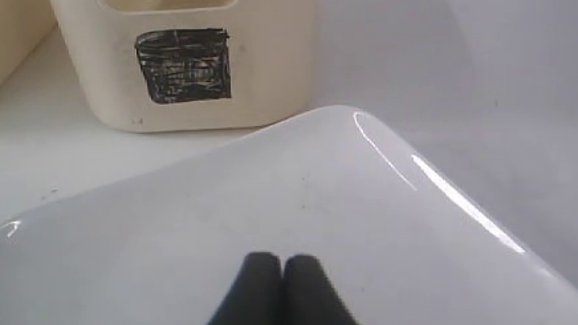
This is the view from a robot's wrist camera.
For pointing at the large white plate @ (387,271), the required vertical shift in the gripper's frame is down.
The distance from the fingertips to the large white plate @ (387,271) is 21.3 cm.
